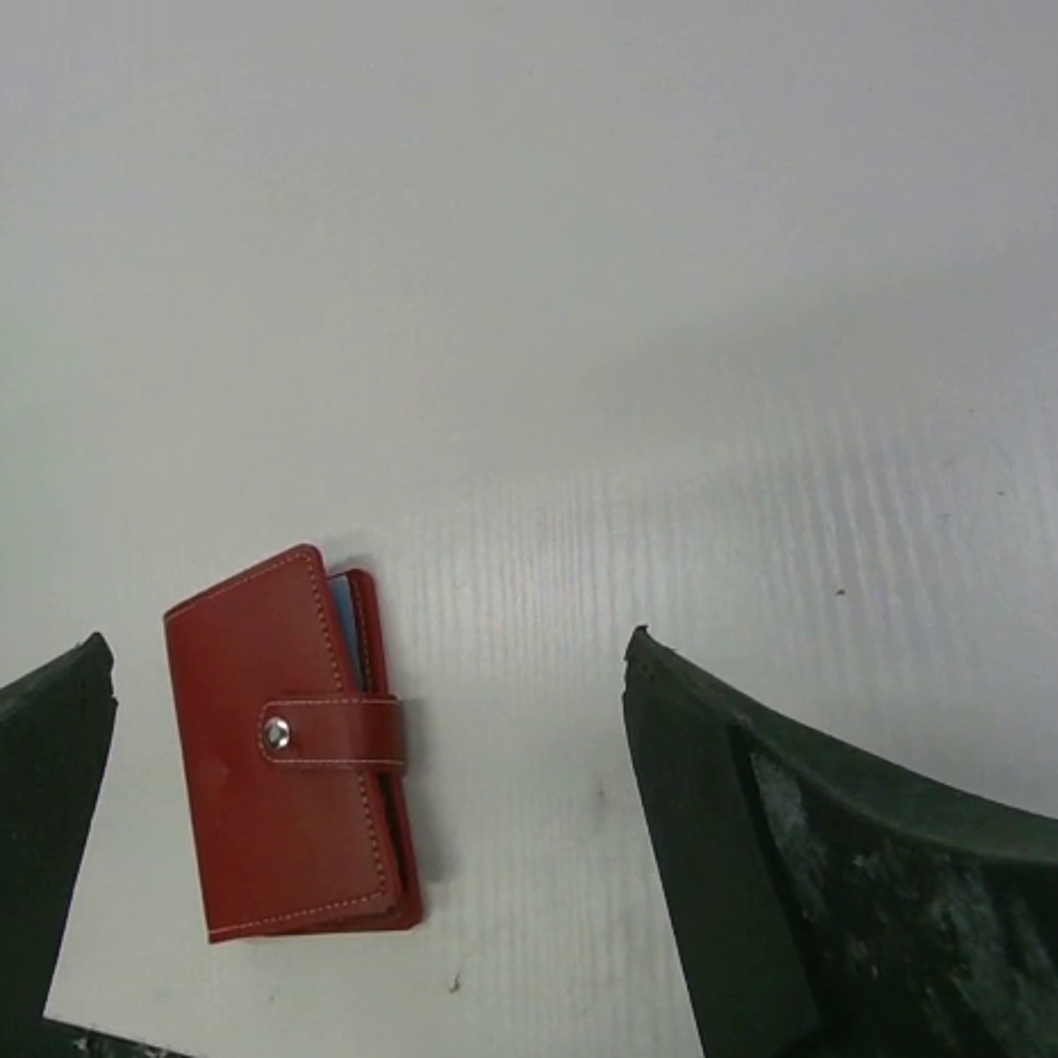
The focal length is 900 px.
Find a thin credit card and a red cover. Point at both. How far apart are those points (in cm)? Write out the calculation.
Thin credit card: pixel (337, 581), depth ≈ 26.7 cm
Red cover: pixel (292, 751), depth ≈ 25.3 cm
Offset in the image plane ≈ 4.9 cm
Depth offset = 26.7 - 25.3 = 1.4 cm
Total distance = sqrt(offset in the image plane^2 + depth offset^2) = sqrt(4.9^2 + 1.4^2) = 5.1 cm
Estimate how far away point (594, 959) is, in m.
0.218
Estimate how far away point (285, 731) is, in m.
0.254
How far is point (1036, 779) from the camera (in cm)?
17.4
